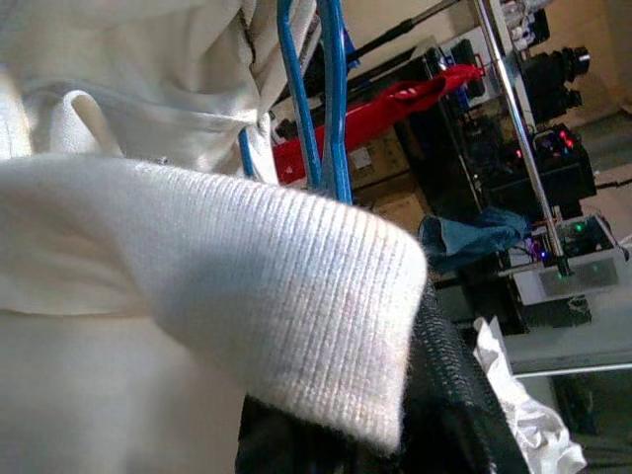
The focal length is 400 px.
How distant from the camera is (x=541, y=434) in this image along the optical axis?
681 mm

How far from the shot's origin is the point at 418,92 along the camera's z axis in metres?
0.96

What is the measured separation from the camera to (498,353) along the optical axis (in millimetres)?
750

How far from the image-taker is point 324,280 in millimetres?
53

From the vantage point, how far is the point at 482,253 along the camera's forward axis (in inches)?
38.37

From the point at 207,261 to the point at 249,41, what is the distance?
0.12 meters

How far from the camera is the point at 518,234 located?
964mm

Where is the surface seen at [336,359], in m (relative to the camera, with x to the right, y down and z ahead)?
(0.003, 0.017, 0.052)

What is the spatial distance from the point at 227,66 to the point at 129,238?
105 mm

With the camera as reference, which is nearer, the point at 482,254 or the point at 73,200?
the point at 73,200

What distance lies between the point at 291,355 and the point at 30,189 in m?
0.06

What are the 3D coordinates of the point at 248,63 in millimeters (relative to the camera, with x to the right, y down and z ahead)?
(-26, -63, 149)

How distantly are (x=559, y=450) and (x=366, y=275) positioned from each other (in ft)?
2.63

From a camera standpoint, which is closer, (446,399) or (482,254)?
(446,399)

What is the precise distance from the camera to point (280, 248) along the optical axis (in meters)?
0.05

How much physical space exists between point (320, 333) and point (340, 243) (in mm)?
12

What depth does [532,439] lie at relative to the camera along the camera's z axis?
26.39 inches

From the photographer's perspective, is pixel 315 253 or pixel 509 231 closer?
pixel 315 253

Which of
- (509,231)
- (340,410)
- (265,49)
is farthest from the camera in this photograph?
(509,231)

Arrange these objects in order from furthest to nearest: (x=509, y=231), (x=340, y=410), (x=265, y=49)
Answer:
(x=509, y=231)
(x=265, y=49)
(x=340, y=410)

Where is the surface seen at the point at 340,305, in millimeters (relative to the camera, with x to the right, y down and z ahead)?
(3, 10, 53)

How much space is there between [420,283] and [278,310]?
0.02m

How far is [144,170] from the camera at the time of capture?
0.194 ft
